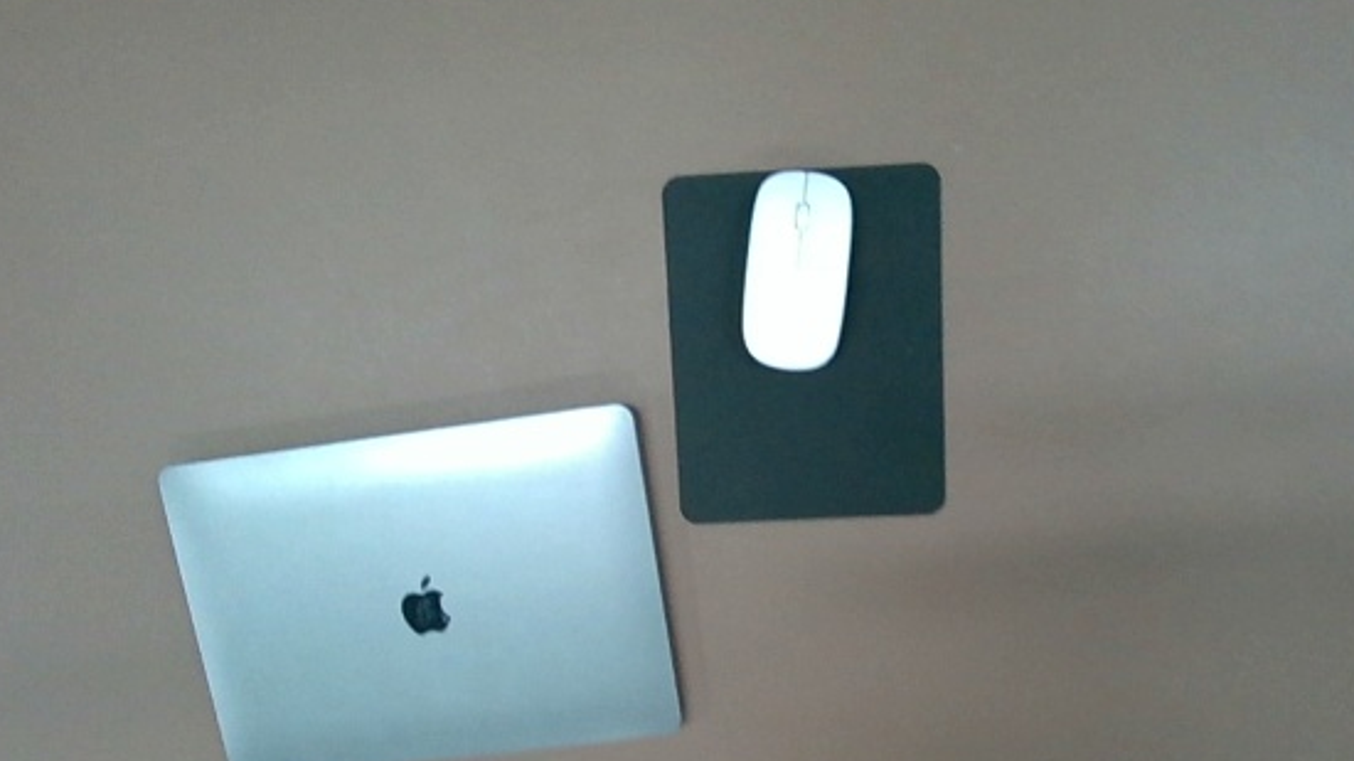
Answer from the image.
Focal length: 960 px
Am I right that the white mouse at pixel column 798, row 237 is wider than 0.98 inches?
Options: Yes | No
Yes

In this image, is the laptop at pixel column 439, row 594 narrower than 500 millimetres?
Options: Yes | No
Yes

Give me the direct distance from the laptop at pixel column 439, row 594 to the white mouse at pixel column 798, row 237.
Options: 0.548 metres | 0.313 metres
0.313 metres

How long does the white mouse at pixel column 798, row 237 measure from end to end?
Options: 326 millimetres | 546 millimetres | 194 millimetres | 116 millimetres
116 millimetres

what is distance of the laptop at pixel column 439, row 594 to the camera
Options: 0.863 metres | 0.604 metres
0.604 metres

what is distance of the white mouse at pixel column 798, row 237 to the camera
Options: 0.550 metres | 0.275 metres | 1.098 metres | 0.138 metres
0.550 metres

